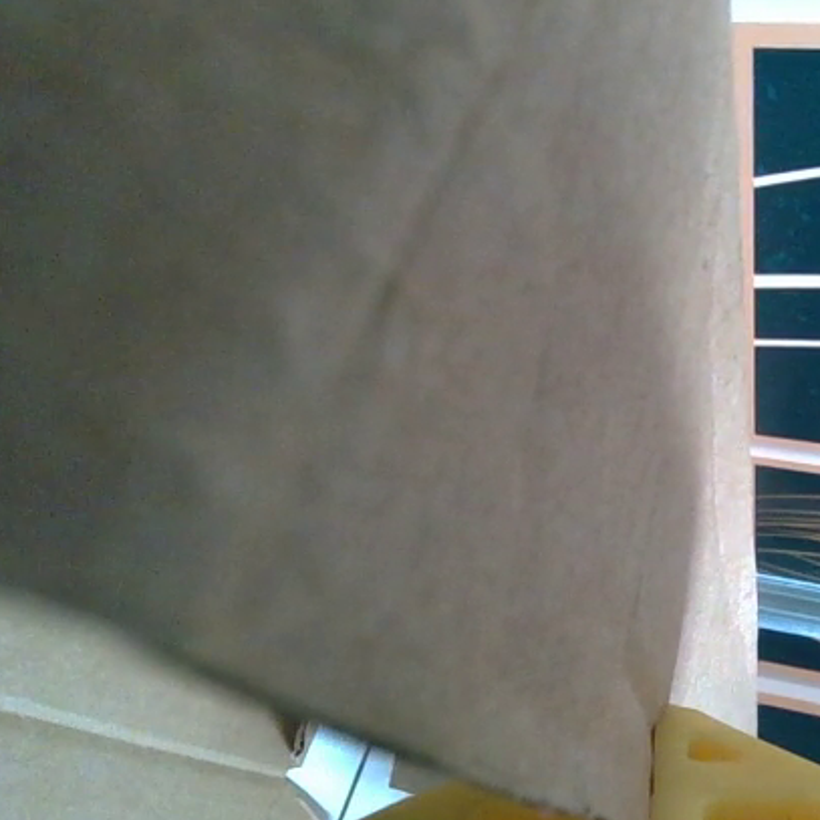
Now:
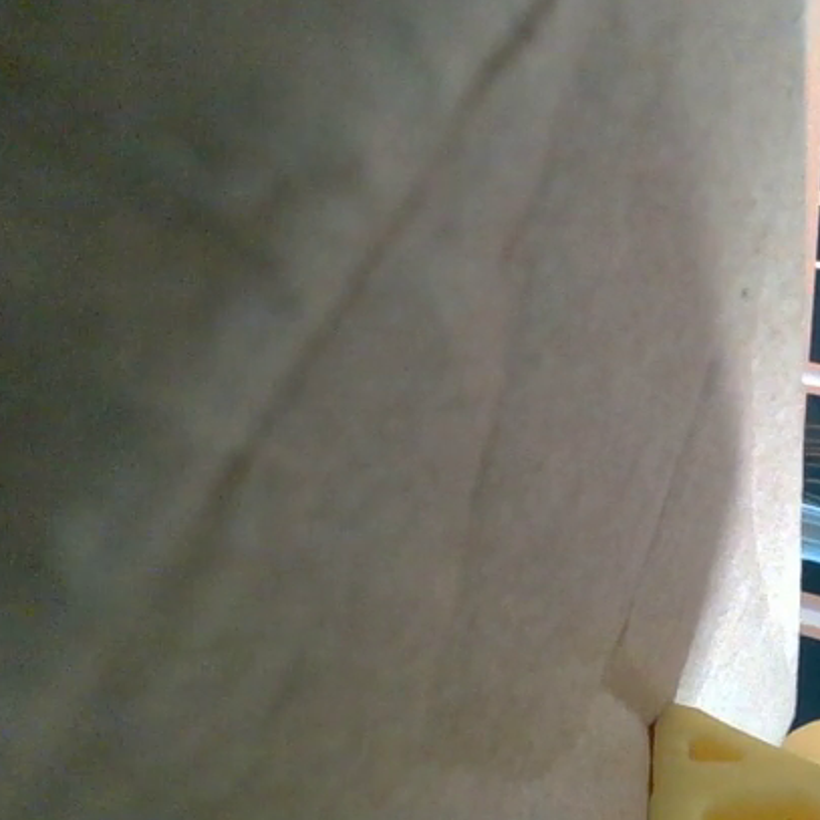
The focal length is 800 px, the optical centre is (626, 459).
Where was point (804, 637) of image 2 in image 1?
[771, 706]
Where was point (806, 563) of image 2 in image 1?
[767, 630]
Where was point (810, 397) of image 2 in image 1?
[758, 468]
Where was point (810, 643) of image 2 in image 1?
[778, 713]
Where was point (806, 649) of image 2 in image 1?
[774, 720]
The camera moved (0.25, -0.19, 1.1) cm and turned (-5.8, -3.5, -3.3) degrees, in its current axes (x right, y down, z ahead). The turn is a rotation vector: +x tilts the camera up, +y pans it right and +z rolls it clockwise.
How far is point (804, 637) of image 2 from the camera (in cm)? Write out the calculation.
In image 1: (771, 706)
Lens distortion: small
Without the rotation = (771, 706) rotated by (5.8, 3.5, 3.3) degrees = (806, 631)
Disparity in y = 631 - 637 = -6 px, too small to triangulate
Estimated depth ≈ 78.4 cm
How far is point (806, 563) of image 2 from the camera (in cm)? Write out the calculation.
In image 1: (767, 630)
Lens distortion: small
Without the rotation = (767, 630) rotated by (5.8, 3.5, 3.3) degrees = (807, 558)
Disparity in y = 558 - 563 = -5 px, too small to triangulate
Estimated depth ≈ 81.7 cm
